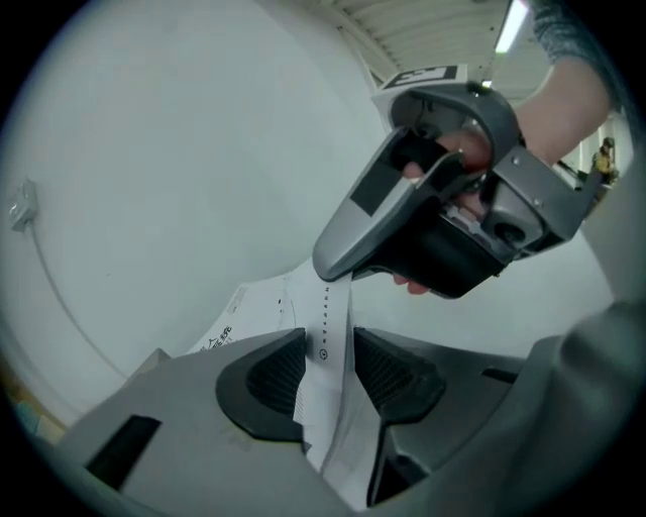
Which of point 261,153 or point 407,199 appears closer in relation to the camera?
point 407,199

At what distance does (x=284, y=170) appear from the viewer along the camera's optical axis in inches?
17.53

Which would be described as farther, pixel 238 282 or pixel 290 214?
pixel 290 214

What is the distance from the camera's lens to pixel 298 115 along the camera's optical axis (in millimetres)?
452

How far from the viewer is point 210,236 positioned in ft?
1.040

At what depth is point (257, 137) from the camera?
1.203ft

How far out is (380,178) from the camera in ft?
0.292

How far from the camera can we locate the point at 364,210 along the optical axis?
95mm

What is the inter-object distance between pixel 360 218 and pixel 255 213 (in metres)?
0.382

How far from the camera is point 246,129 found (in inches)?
13.28

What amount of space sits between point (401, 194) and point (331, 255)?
0.195 feet

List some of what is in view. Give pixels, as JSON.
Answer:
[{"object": "white page", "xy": [325, 333]}]

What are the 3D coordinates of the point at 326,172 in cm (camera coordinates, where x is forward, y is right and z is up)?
(58.2, 0.5, 34.5)

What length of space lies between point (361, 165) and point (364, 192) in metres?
0.847

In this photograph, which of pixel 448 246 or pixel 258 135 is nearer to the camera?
pixel 448 246

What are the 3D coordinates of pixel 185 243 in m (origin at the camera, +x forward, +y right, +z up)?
(0.276, -0.320, 0.027)

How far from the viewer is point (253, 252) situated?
0.400 metres

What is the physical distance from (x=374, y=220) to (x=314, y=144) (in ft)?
1.984
